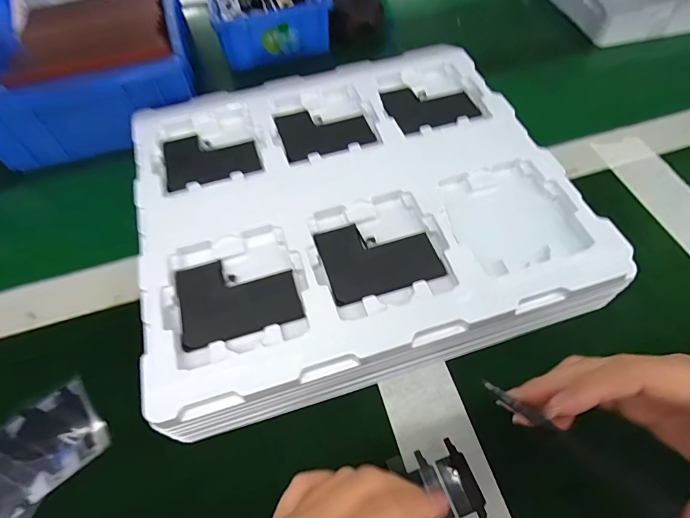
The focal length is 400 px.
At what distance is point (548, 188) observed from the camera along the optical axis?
0.31 m

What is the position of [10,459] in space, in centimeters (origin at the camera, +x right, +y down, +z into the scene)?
(-21.5, 12.9, 25.8)

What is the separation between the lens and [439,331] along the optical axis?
9.71 inches

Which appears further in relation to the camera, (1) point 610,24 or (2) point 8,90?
(1) point 610,24

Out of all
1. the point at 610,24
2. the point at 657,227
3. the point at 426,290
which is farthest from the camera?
the point at 610,24

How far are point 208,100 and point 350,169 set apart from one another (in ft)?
0.52

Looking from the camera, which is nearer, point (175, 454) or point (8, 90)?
point (175, 454)

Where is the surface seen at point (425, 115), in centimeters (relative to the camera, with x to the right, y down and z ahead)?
(7.3, -13.0, 36.5)

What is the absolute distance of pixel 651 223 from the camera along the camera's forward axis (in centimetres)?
34.9

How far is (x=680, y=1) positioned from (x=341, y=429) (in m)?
0.61

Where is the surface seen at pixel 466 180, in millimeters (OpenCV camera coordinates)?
(95, -61, 314)

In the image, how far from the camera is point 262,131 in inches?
13.65

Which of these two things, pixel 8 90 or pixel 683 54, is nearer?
pixel 8 90

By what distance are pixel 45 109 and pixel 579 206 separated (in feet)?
1.52

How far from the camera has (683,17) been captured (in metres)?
0.48

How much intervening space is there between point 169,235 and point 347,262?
0.13 m

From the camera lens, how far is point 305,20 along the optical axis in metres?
0.45

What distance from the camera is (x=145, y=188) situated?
12.41 inches

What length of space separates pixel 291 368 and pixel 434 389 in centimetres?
10.6

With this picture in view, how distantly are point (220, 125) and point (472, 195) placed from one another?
22.8 centimetres

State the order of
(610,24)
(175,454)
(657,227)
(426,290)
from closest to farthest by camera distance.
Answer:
(426,290)
(175,454)
(657,227)
(610,24)

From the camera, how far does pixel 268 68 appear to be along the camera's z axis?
50.3 centimetres

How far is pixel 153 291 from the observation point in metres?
0.27
